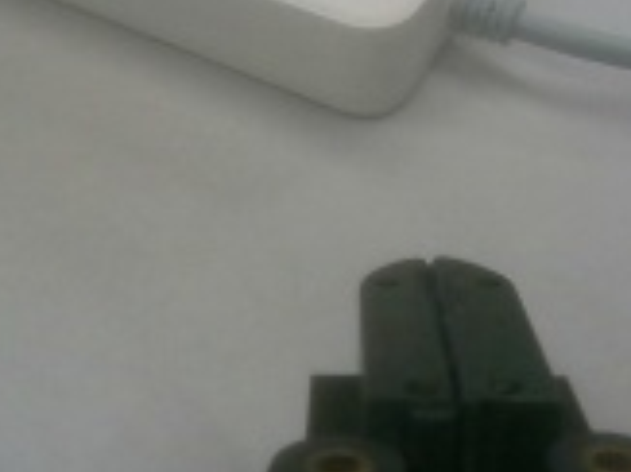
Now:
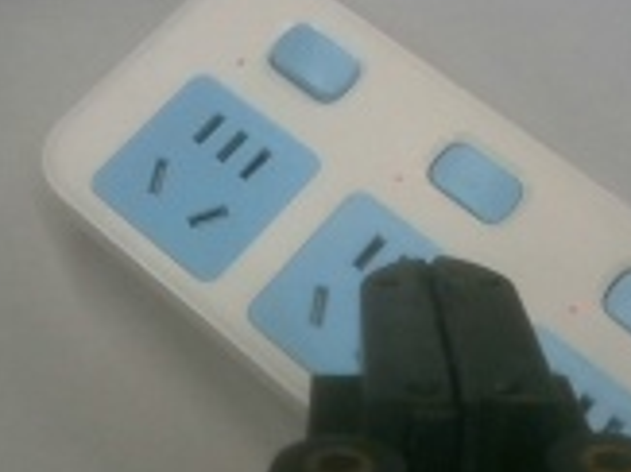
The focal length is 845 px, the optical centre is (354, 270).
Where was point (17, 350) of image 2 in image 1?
out of view
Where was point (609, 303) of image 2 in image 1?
out of view
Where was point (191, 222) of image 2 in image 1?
out of view
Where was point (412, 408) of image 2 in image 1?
on the gripper
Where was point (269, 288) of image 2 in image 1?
out of view
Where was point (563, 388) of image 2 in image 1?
on the gripper
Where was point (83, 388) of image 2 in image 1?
out of view
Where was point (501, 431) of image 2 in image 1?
on the gripper
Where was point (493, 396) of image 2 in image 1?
on the gripper
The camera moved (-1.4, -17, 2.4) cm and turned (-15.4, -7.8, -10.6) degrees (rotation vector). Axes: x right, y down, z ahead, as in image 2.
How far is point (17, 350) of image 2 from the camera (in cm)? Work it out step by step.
Same point in image 1: out of view, so can't triangulate
Depth by eye ≈ 18.5 cm
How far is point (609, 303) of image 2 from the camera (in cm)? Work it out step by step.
Same point in image 1: out of view, so can't triangulate
Depth by eye ≈ 15.9 cm
